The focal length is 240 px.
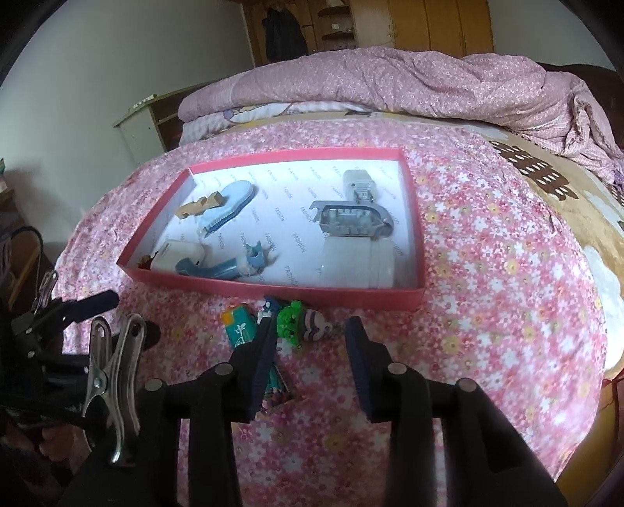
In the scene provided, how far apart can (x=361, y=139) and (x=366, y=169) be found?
4.72 inches

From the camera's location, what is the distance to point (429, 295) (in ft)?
0.519

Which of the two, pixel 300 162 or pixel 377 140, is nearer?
pixel 300 162

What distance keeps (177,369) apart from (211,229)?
138 millimetres

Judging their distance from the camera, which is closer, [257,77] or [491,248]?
[491,248]

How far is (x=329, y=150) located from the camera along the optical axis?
245 mm

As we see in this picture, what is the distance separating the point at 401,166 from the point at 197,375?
26.5 centimetres

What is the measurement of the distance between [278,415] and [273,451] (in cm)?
2.6

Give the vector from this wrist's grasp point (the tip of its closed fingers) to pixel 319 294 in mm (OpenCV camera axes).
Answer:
(3, -17, 18)

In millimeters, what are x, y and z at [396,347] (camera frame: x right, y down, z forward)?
(55, 55, 143)

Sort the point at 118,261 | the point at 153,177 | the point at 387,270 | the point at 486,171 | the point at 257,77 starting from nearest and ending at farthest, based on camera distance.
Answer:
the point at 387,270
the point at 118,261
the point at 486,171
the point at 153,177
the point at 257,77

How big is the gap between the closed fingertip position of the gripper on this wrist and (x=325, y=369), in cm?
3.5

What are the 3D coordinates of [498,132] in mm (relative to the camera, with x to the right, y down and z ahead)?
(542, -379, 462)

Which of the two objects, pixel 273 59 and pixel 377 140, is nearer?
pixel 377 140

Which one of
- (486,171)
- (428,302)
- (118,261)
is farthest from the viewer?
(486,171)

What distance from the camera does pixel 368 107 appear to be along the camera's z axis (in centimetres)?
60.1

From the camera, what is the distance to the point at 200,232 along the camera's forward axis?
0.776 feet

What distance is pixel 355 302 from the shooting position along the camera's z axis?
15.2 centimetres

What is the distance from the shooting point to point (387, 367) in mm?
76

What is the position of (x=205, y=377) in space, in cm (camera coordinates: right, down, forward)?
(-3.7, 4.0, 7.1)

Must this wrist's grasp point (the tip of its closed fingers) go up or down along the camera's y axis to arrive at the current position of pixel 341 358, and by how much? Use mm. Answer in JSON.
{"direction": "down", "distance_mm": 26}

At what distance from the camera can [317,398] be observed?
0.132 m

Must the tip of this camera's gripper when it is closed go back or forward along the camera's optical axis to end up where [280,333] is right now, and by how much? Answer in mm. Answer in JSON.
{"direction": "forward", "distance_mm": 20}

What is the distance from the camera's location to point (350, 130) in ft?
1.375

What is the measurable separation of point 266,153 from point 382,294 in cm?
21.7

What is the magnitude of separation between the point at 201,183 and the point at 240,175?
0.065m

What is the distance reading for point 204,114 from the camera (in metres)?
0.718
